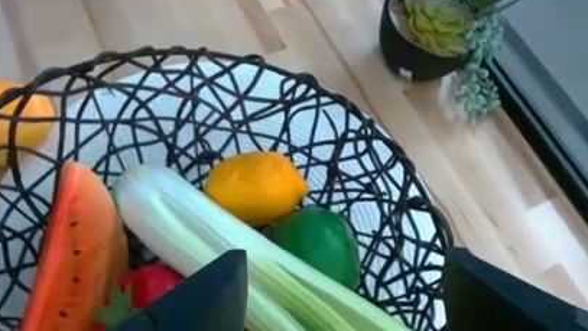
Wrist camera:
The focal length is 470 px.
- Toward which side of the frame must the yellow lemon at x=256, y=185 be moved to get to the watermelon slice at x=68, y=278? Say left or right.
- left
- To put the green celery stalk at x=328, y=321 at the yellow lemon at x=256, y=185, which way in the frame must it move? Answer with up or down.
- up
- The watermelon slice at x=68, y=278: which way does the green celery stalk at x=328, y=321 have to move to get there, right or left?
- left
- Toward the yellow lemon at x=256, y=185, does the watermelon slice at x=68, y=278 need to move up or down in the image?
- up
